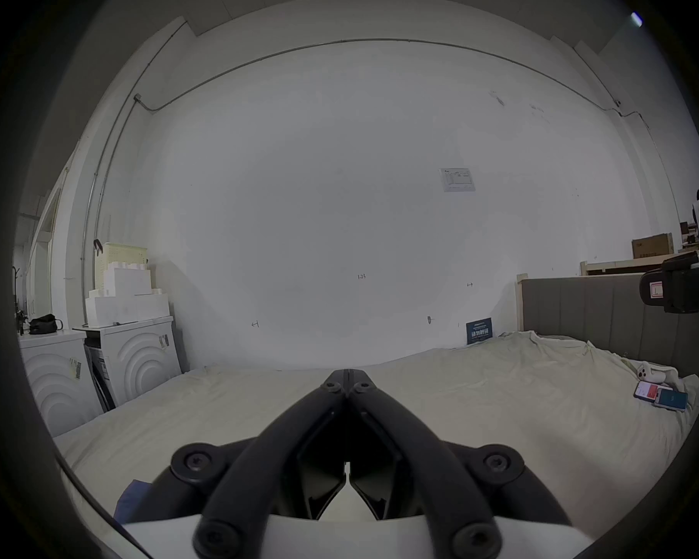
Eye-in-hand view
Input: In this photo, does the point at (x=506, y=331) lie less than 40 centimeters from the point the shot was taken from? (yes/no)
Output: No.
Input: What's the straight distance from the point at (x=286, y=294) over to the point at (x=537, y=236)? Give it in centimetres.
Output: 166.1 centimeters.
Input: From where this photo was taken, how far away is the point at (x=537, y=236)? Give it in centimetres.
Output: 109.2 centimeters.
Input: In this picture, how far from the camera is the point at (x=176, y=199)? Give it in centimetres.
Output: 124.4 centimeters.
